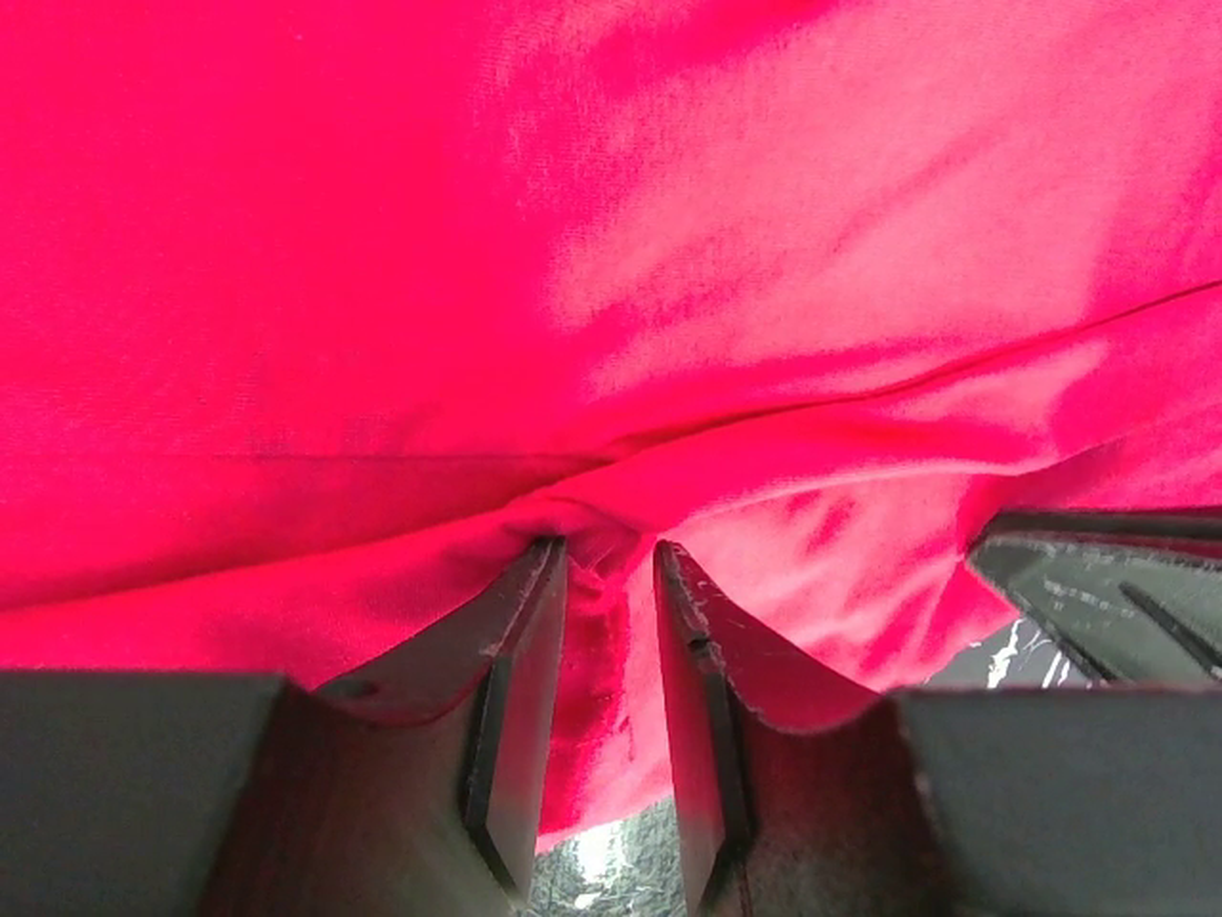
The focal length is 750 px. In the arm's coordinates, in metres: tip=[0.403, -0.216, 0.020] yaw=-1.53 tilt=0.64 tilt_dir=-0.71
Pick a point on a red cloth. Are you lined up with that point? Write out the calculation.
Red cloth: pixel (388, 291)
Going straight down, the gripper lands at: (604, 562)
Offset right in the image ≈ -0.037 m
Offset up in the image ≈ 0.056 m
Image right, in the arm's axes = (cos(yaw), sin(yaw)) = (cos(-1.53), sin(-1.53)) = (0.041, -0.999)
Image up, in the arm's axes = (-sin(yaw), cos(yaw)) = (0.999, 0.041)
Move = offset right × image right + offset up × image up = -0.037 × (0.041, -0.999) + 0.056 × (0.999, 0.041) = (0.054, 0.039) m
New position = tip + move = (0.403, -0.216) + (0.054, 0.039) = (0.457, -0.177) m
Length of the move = √(0.054² + 0.039²) = 0.067 m
Lined up (within 0.02 m)? 0.067 ≥ 0.02, so no
